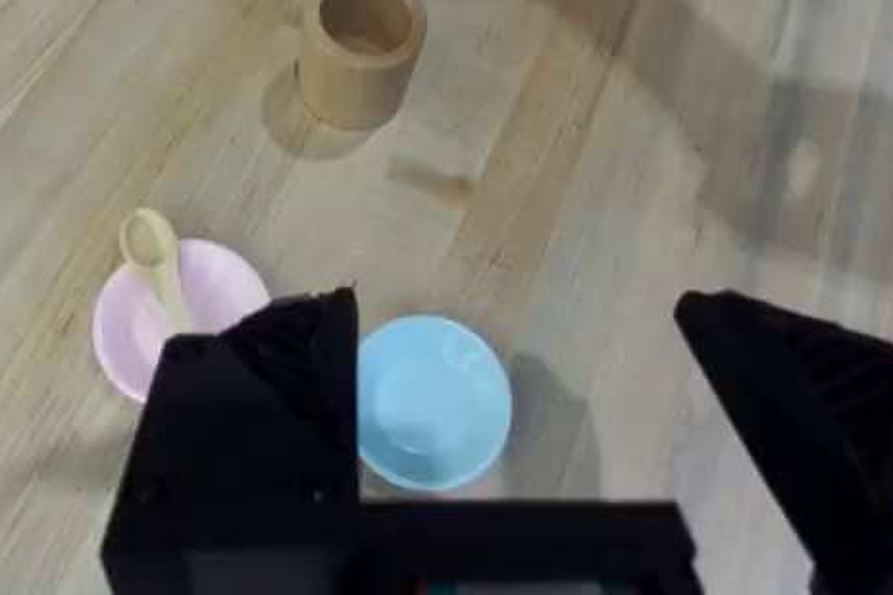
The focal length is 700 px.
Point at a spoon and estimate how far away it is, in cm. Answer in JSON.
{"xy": [145, 232], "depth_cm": 32.4}
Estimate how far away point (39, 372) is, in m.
0.312
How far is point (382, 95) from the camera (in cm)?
34.8
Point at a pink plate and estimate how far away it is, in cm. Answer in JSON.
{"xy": [222, 285], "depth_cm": 32.9}
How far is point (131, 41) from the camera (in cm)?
37.6
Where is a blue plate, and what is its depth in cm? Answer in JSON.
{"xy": [432, 376], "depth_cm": 33.0}
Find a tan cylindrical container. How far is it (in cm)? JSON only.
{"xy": [362, 18], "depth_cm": 35.6}
